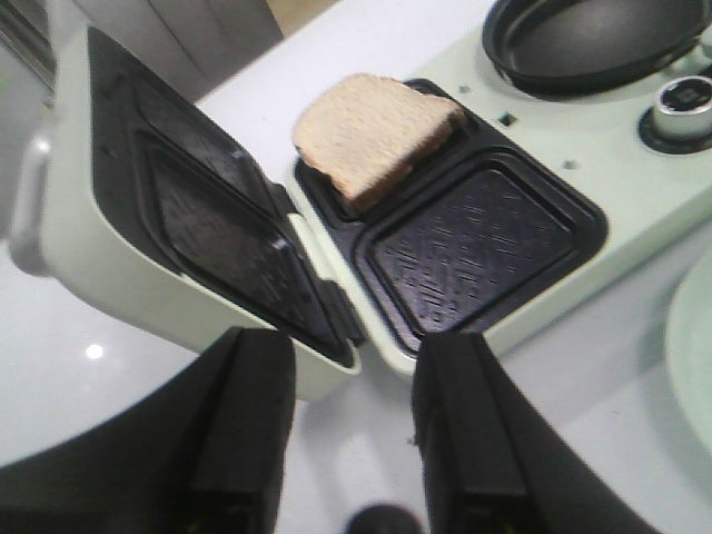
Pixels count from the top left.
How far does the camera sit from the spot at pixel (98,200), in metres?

approx. 0.180 m

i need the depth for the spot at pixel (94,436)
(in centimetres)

approx. 7.3 cm

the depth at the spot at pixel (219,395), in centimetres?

approx. 9.1 cm

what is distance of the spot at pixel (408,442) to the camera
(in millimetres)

approx. 339 mm

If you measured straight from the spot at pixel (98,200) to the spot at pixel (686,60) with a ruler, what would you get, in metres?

approx. 0.348 m

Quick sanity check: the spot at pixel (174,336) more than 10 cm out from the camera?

yes

